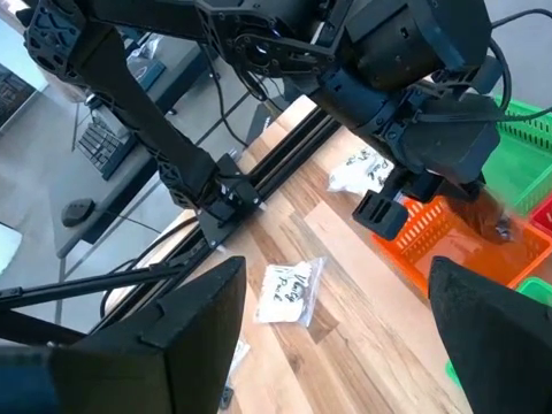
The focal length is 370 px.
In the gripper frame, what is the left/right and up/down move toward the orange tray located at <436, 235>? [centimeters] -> 15.0 cm to the right / 13.3 cm down
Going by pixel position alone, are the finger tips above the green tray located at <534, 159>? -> no
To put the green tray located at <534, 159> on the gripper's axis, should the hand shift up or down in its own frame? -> down
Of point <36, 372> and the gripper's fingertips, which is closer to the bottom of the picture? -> point <36, 372>
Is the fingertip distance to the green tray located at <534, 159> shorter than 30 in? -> yes
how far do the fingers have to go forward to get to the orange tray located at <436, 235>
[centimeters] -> 31.4 cm
